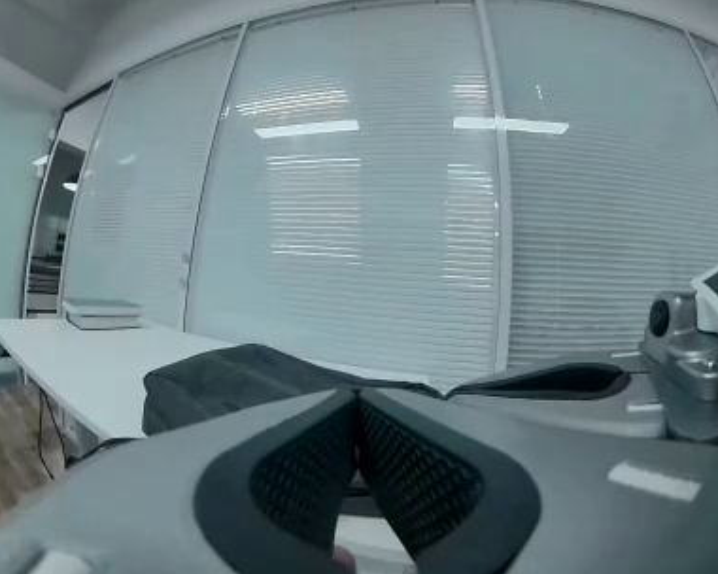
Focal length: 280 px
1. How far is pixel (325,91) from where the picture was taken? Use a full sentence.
The depth of pixel (325,91) is 0.934 m.
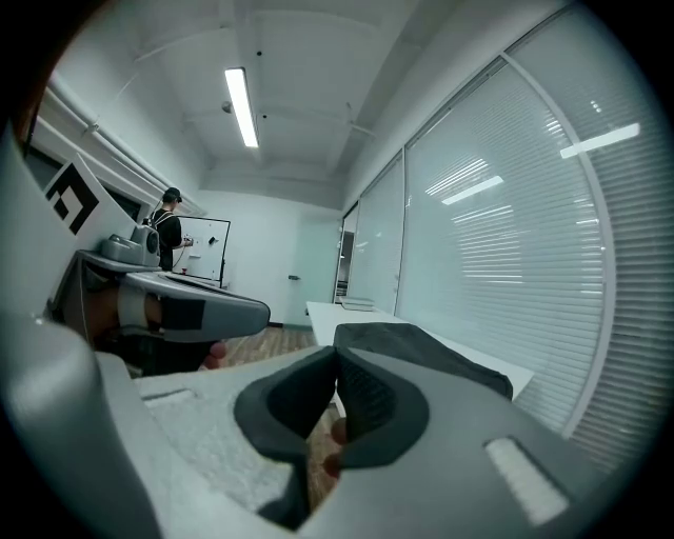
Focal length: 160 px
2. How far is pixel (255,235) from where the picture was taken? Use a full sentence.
The depth of pixel (255,235) is 2.783 m.
